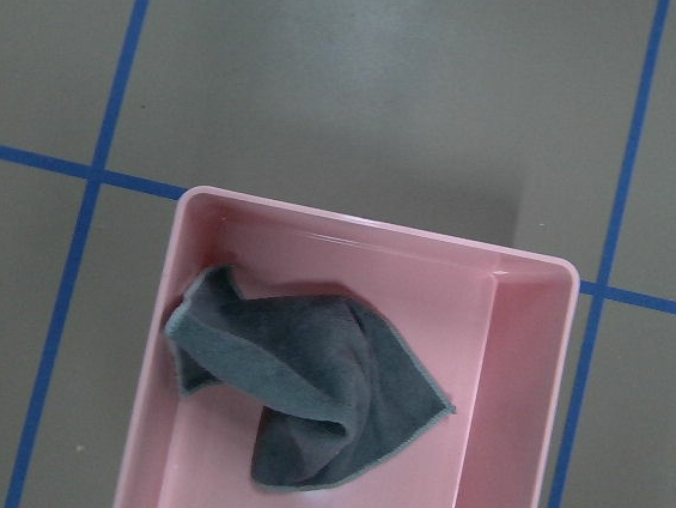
I want to know how far the surface at (182, 124) is from the camera. No need to be exact.
Answer:
42 cm
Of the surface at (328, 435) and the surface at (645, 198), which is a longer way from the camera?
Answer:
The surface at (645, 198)
Are the camera and the surface at (156, 223) separated by more than 20 cm?
Answer:
Yep
So how far away from us is the surface at (515, 265) in this picture? No need to be exact.
Answer:
38 cm
How far are the surface at (515, 265) and the surface at (645, 198) from each other? No need to be exact.
Answer:
16 cm
Work out how far the surface at (485, 467) is from the camera's viewpoint. No need to be exact.
Answer:
40 cm
what's the real distance the surface at (328, 435) to the surface at (156, 223)
No need to be exact.
Answer:
20 cm
